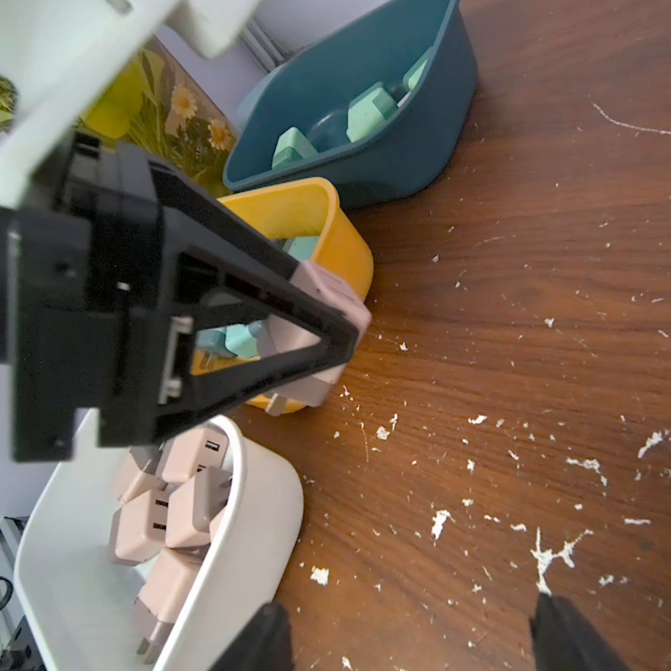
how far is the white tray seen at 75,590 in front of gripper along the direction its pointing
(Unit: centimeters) 17cm.
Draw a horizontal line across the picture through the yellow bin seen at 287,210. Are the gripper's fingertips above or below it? Below.
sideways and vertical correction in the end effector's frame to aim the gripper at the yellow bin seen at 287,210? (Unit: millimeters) Left: 94mm, then up: 37mm.
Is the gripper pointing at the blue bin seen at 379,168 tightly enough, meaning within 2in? No.
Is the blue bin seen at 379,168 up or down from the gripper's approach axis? Up.
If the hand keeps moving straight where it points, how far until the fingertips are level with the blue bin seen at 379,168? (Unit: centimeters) 30cm.
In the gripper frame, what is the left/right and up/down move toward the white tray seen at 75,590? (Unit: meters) Left: 0.25m, then down: 0.20m.
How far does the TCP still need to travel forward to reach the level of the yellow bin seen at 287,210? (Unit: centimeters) 32cm.
